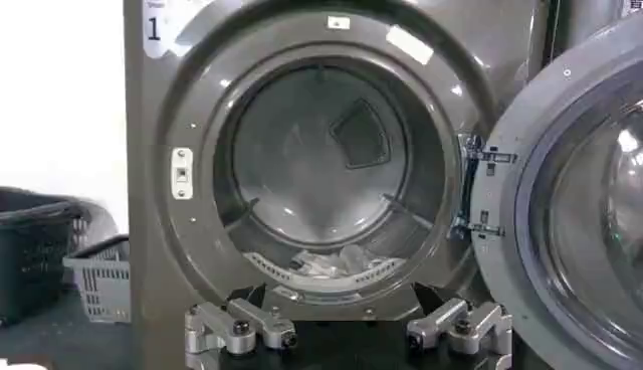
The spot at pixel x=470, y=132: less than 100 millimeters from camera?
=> no
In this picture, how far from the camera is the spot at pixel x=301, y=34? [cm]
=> 21.2 centimeters
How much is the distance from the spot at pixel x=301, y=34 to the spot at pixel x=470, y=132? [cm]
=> 12.8 centimeters
